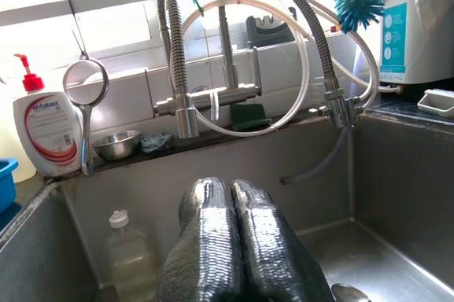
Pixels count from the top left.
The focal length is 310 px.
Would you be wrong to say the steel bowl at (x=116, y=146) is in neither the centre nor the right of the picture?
no
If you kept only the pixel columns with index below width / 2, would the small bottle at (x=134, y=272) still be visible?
yes
